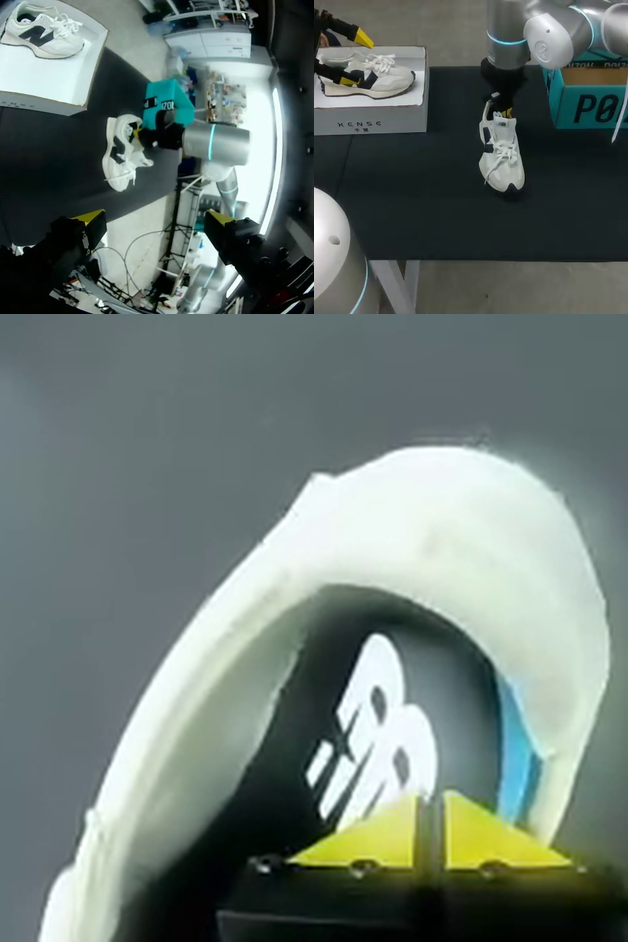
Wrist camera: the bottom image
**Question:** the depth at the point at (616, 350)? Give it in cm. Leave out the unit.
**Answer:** 17.6

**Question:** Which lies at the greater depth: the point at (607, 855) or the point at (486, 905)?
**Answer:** point at (607, 855)

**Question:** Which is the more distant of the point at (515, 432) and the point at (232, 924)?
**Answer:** point at (515, 432)

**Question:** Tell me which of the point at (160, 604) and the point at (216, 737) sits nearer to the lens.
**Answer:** point at (216, 737)

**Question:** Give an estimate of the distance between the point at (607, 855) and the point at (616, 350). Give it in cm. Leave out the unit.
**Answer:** 15.8

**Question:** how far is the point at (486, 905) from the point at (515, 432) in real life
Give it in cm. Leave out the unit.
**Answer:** 14.4

